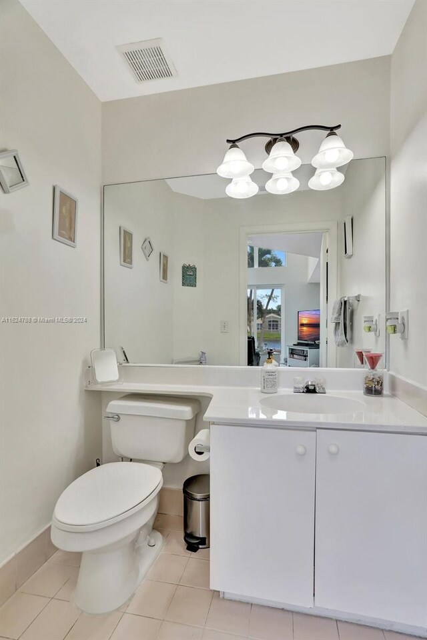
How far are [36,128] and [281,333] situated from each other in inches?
60.0

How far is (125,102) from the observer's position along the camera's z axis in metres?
1.86

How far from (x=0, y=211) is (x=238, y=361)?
128 centimetres

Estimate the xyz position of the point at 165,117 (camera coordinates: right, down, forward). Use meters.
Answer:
(-0.28, -1.18, 1.81)

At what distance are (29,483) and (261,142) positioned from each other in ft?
6.62

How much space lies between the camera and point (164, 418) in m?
1.61

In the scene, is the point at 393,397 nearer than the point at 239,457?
No

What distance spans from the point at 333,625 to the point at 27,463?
1.37m

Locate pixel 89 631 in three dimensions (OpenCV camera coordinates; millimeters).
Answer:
(-452, 1132, 1136)

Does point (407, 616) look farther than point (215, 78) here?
No

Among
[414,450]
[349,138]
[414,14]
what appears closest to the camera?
[414,450]

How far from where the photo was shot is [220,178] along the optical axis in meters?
1.75

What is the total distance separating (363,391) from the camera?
1.56 meters

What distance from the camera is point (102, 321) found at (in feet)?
6.23

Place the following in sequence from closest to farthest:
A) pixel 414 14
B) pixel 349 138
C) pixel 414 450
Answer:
pixel 414 450
pixel 414 14
pixel 349 138

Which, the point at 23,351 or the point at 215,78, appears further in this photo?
the point at 215,78

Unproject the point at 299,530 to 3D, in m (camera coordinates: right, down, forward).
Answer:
(0.32, 0.77, 1.15)

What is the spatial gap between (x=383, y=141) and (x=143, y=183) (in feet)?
4.30

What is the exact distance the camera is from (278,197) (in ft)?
5.53

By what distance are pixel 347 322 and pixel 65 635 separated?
1.74m

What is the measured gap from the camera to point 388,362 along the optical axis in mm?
1562

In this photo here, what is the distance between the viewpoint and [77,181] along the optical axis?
66.4 inches

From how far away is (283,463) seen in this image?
115 centimetres
